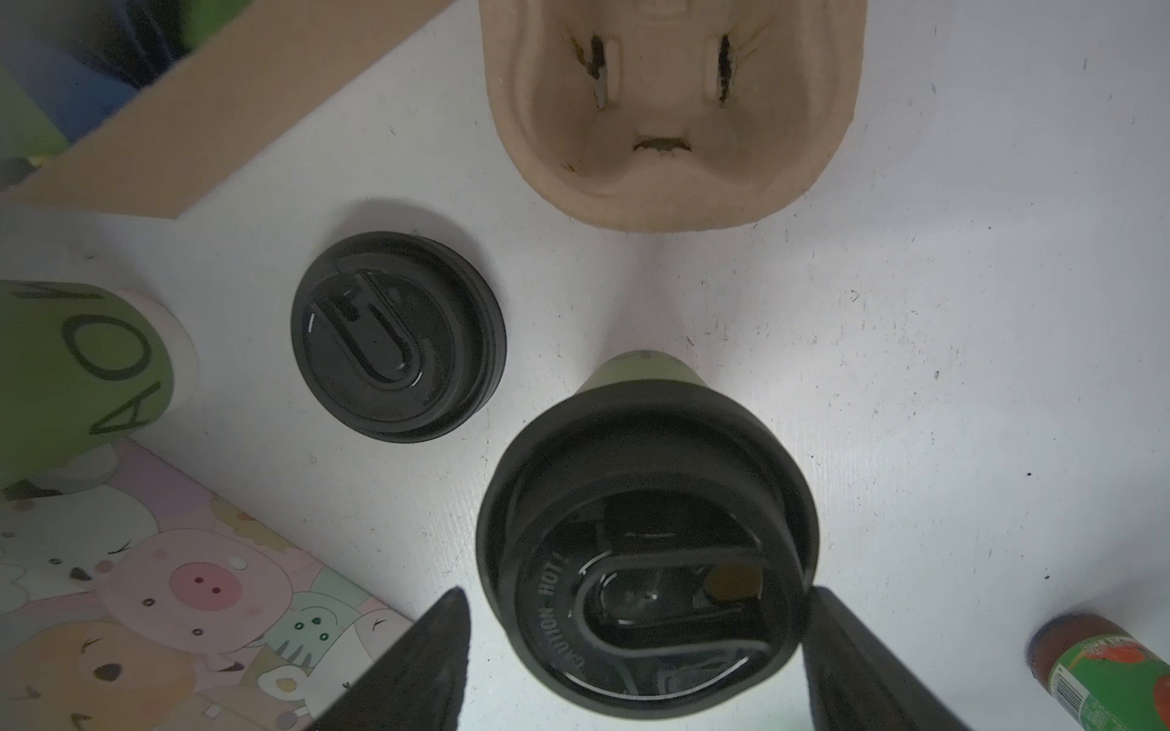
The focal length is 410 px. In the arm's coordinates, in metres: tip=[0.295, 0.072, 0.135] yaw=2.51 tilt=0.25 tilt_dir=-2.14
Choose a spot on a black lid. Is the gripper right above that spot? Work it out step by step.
Black lid: pixel (400, 343)
Spot straight below the gripper: (625, 613)
Error right in the image ~ -0.094 m
Error up in the image ~ 0.045 m
Image right, in the arm's axes = (cos(yaw), sin(yaw)) = (cos(2.51), sin(2.51)) = (-0.807, 0.590)
Image up, in the arm's axes = (-sin(yaw), cos(yaw)) = (-0.590, -0.807)
Move = error right * image right + error up * image up = -0.094 * (-0.807, 0.590) + 0.045 * (-0.590, -0.807) = (0.049, -0.092) m
Target = tip + move = (0.295, 0.072) + (0.049, -0.092) = (0.344, -0.020) m
Distance to move = sqrt(0.049**2 + (-0.092)**2) = 0.104 m
Lined up (within 0.02 m)? 0.104 >= 0.02, so no
